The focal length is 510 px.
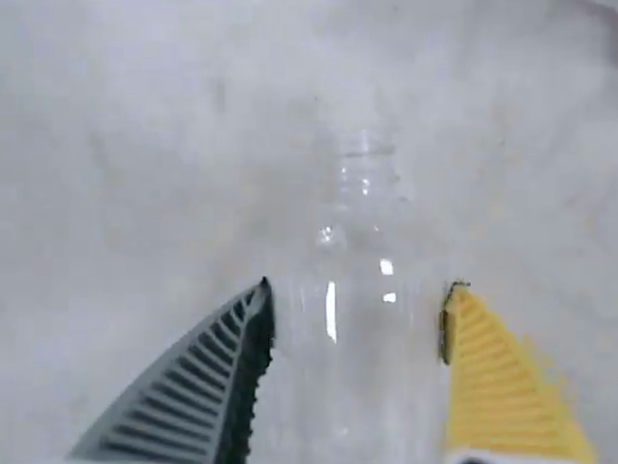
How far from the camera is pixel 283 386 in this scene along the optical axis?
153 mm

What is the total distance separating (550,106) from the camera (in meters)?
0.135

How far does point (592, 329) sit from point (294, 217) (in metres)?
0.092

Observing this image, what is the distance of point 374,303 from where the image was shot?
147 mm

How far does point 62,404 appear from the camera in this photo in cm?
15.6

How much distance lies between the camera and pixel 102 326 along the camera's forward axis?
151 mm

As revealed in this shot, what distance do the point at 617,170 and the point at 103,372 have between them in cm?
15.7

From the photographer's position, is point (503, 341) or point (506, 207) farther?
point (506, 207)

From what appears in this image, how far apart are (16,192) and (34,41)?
4.1cm

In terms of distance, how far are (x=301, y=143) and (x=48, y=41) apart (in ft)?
0.233

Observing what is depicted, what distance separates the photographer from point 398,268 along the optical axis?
14.4 centimetres

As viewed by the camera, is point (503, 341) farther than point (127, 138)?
No

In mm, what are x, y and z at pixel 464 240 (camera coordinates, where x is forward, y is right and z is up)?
(142, 44, -2)

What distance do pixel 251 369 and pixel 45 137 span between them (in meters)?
0.088

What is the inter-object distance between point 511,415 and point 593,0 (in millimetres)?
108

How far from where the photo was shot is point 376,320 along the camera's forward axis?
14.8 centimetres

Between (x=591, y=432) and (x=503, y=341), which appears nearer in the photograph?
(x=503, y=341)

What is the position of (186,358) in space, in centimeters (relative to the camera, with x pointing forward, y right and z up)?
(9.9, -2.4, -2.4)

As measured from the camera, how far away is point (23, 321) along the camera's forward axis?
151 mm

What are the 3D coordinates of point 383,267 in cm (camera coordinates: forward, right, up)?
(14.5, 2.1, -1.0)

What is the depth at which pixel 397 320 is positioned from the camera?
5.81 inches
